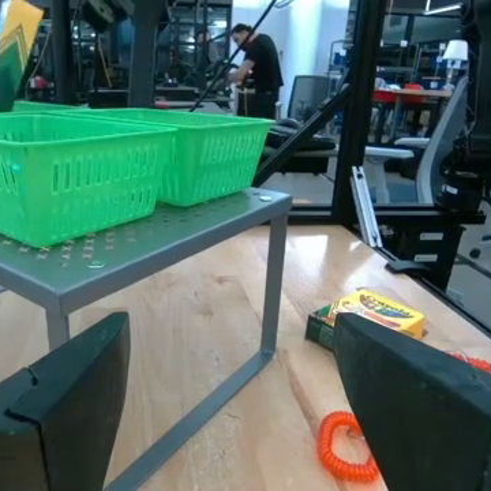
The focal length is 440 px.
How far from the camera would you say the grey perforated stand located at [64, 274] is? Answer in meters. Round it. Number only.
0.21
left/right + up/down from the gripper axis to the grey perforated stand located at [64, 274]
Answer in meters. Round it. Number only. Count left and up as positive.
[0.07, -0.03]
